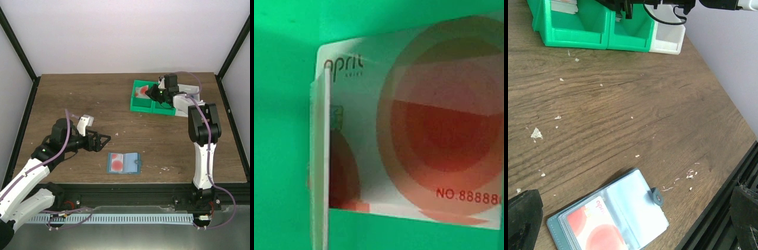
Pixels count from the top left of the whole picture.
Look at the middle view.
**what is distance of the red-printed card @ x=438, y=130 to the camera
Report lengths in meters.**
0.132 meters

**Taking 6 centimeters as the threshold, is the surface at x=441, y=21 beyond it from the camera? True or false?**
True

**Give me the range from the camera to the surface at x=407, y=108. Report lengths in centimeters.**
14.1 centimeters

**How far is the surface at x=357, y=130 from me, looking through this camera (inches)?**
6.1 inches

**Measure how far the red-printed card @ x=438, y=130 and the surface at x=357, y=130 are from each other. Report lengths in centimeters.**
3.2 centimeters

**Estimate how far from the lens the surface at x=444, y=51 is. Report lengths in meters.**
0.134 meters

